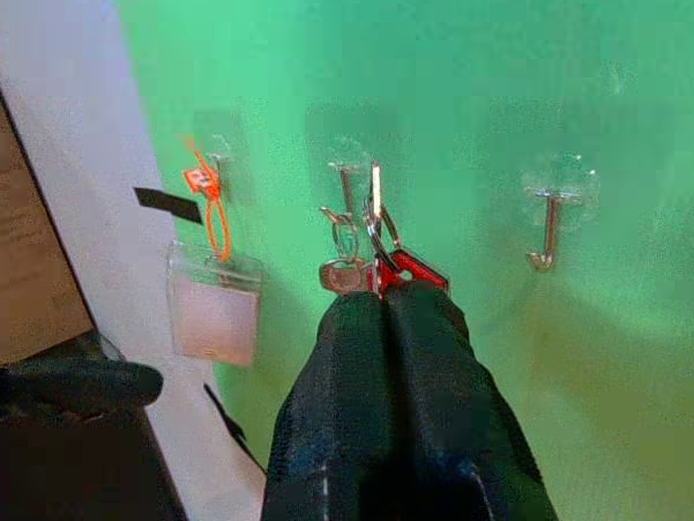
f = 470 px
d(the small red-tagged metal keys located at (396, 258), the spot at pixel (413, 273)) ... 0.005 m
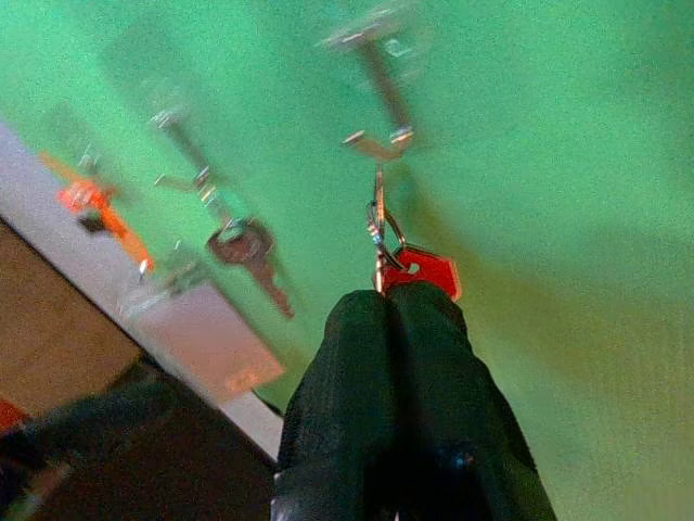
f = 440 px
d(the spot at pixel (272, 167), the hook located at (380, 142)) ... 0.043 m
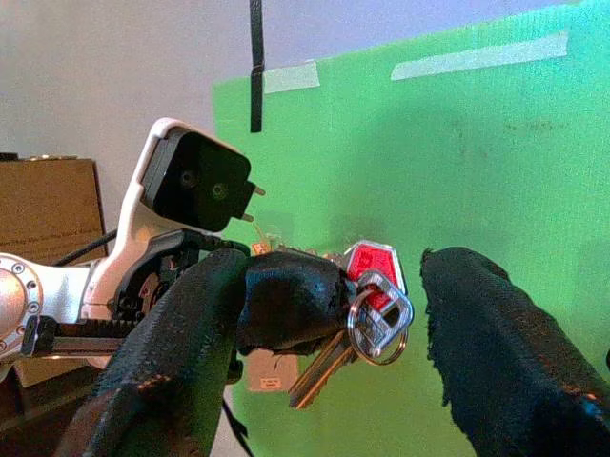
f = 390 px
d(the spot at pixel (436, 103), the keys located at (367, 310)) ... 0.206 m
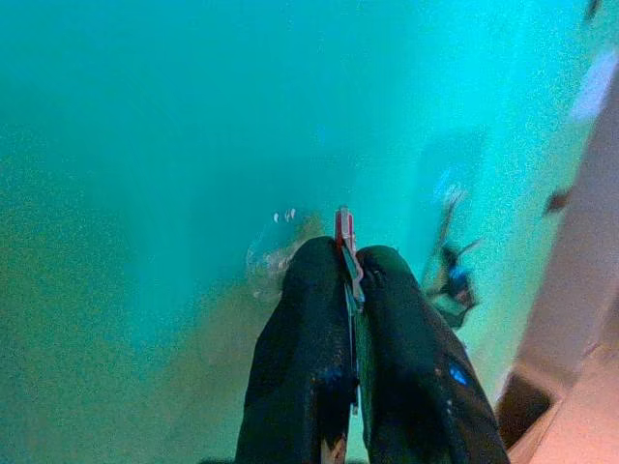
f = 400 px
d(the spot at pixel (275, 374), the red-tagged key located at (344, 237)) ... 0.043 m
